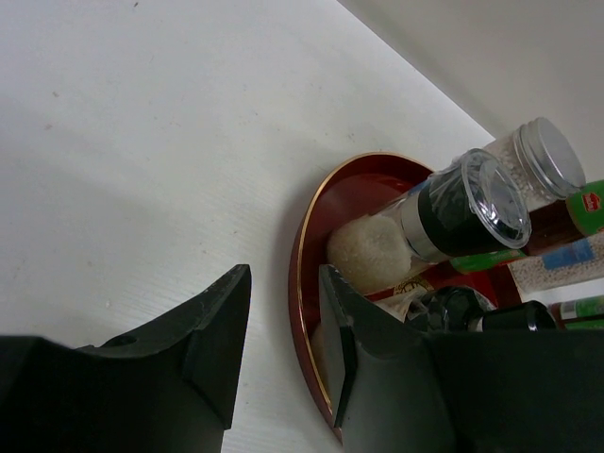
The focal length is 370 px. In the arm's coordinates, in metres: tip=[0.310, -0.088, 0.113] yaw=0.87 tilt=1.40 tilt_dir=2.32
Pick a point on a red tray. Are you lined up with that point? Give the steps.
Red tray: at (374, 178)
Spot straight below the gripper: (193, 322)
Error right in the image: about 0.164 m
Error up in the image: about 0.164 m
Image right, in the arm's axes = (cos(yaw), sin(yaw)) = (cos(0.87), sin(0.87)) = (0.645, 0.764)
Image up, in the arm's axes = (-sin(yaw), cos(yaw)) = (-0.764, 0.645)
Move = error right * image right + error up * image up = 0.164 * (0.645, 0.764) + 0.164 * (-0.764, 0.645) = (-0.020, 0.231) m
Goal = tip + move = (0.310, -0.088) + (-0.020, 0.231) = (0.290, 0.143) m
Distance to move = sqrt((-0.020)^2 + 0.231^2) = 0.232 m
Lined up (within 0.02 m)? 0.232 >= 0.02, so no
